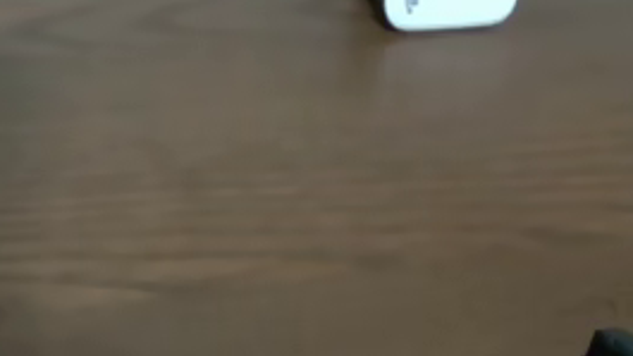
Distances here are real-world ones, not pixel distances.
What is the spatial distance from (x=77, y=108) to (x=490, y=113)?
0.227m

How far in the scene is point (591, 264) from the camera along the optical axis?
1.160 ft

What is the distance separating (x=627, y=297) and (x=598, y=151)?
0.099 m

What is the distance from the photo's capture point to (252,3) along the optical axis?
0.532 m

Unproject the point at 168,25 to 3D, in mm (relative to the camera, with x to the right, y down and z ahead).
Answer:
(-99, -101, 502)

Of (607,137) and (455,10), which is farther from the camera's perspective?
(455,10)

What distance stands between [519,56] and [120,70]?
24.2 centimetres

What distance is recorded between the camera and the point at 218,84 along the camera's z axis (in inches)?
17.67

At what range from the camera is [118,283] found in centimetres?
32.4

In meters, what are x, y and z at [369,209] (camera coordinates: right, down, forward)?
(0.023, 0.014, 0.372)

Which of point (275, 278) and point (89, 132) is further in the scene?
point (89, 132)

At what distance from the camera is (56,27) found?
494 millimetres

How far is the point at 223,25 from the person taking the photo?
50.5cm

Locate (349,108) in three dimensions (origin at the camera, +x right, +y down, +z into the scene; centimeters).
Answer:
(1.7, -3.9, 43.5)

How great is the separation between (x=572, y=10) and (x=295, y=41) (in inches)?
7.56

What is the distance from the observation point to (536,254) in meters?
0.355

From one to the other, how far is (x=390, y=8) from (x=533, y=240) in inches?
7.75

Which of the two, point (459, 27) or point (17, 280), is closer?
point (17, 280)

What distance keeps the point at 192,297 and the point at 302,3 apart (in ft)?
0.904

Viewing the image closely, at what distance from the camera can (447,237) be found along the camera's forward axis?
35.9cm

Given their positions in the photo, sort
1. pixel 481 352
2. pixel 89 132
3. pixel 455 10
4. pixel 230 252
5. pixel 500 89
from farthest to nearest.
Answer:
1. pixel 455 10
2. pixel 500 89
3. pixel 89 132
4. pixel 230 252
5. pixel 481 352

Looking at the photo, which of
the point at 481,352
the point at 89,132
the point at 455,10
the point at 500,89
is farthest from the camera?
the point at 455,10

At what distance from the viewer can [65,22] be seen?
19.69 inches
